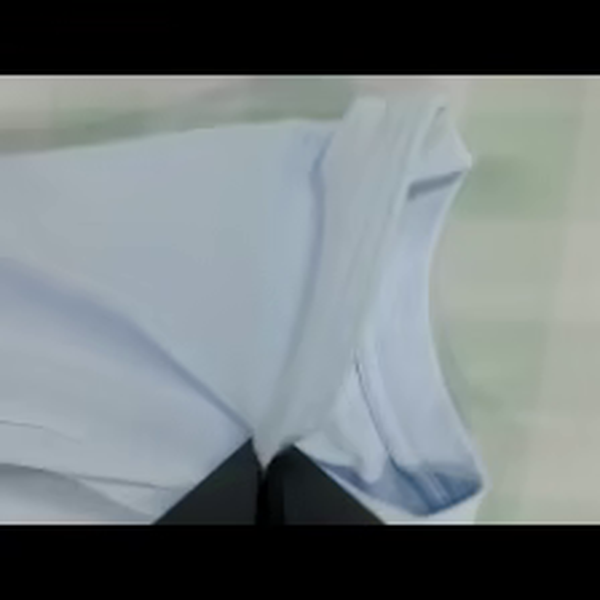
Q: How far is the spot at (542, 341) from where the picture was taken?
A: around 24.1 centimetres
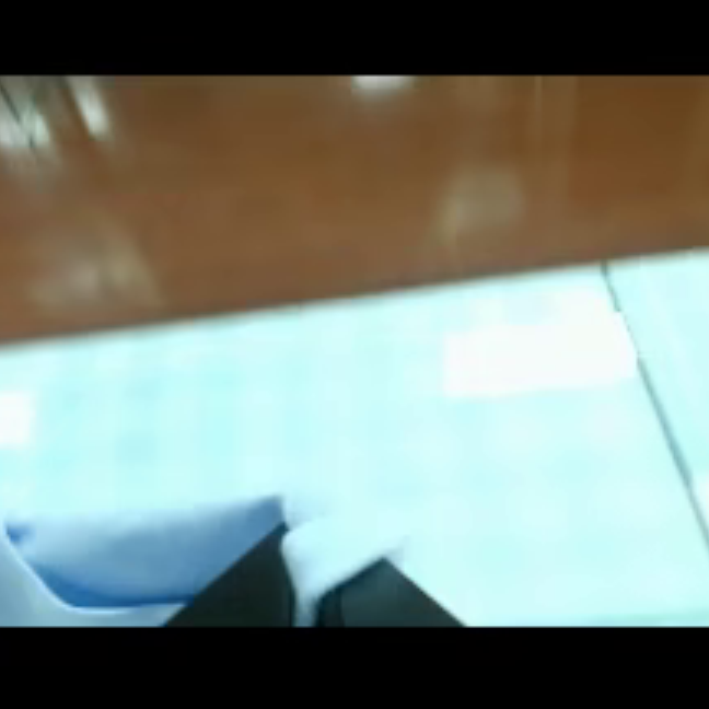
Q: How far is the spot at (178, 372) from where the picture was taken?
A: around 72.8 centimetres
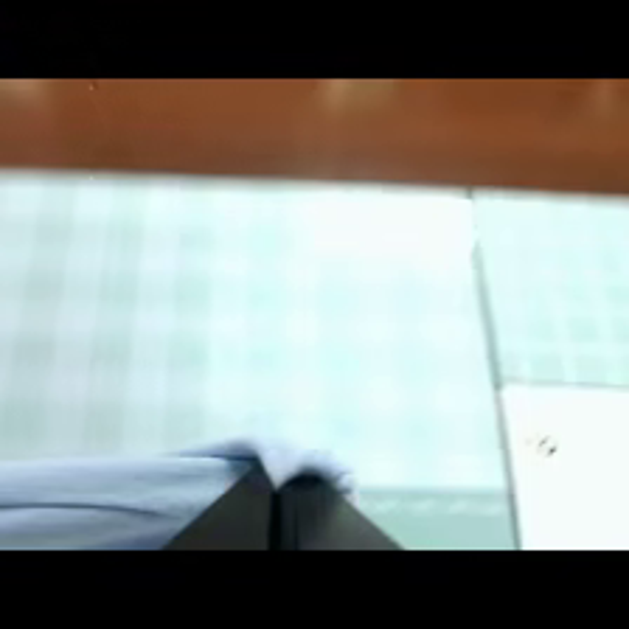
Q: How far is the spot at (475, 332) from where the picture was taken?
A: around 69.2 centimetres
